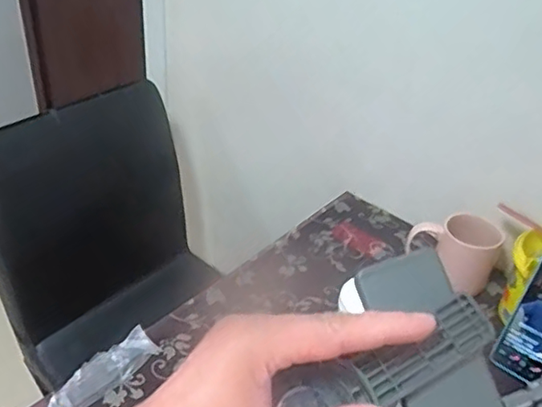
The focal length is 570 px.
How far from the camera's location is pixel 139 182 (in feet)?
4.30

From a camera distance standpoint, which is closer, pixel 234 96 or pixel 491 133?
pixel 491 133

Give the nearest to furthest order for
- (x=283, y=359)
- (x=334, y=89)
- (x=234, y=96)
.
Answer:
1. (x=283, y=359)
2. (x=334, y=89)
3. (x=234, y=96)

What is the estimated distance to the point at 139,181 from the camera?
1.31m

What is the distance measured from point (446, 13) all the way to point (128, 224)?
32.44 inches

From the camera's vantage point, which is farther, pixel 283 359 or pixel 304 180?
pixel 304 180

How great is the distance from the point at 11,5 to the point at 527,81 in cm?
208.1

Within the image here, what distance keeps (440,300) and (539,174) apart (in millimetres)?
800

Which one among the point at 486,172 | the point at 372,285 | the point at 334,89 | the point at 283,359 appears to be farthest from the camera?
the point at 334,89

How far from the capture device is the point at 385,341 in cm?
24.0

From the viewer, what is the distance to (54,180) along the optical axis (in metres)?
1.16

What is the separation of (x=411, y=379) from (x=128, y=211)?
1148 millimetres

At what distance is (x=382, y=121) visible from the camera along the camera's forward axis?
42.95 inches

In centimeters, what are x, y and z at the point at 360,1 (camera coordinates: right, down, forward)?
(16.9, -38.4, 108.7)

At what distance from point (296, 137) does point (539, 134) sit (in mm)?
463

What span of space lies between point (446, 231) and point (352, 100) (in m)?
0.37

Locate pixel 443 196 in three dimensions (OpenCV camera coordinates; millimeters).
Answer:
(314, -12, 1043)

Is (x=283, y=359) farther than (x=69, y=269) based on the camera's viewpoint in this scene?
No

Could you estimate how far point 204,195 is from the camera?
1307 millimetres

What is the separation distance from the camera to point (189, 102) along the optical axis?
4.341 ft

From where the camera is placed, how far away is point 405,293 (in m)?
0.26

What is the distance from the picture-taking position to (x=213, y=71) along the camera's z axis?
128.2cm

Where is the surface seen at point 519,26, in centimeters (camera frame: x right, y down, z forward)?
(40.9, -29.1, 94.7)
